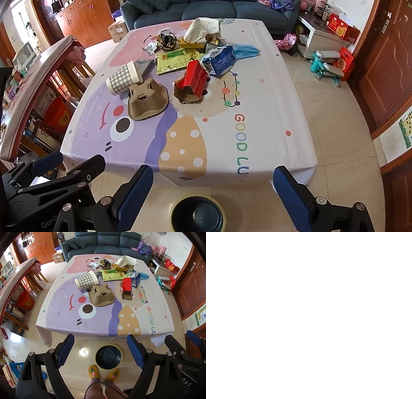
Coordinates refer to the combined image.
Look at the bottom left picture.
Q1. Tell me how far it is between the checked paper cup seen at 86,281 and the dark bin seen at 108,358. Tell me briefly.
A1. 76.9 cm or so.

Q2. Checking: how far is the desk seen at 161,314 from the brown pulp tray seen at 101,295? Answer in a sentence.
A2. That's roughly 29.2 cm.

Q3. Would the brown pulp tray seen at 101,295 make it through a 21 cm-wide passage? Answer yes or no.
A3. yes

Q4. Which is farther out, the dark bin seen at 108,358 or the brown pulp tray seen at 101,295? Answer in a sentence.
A4. The dark bin, it's more distant.

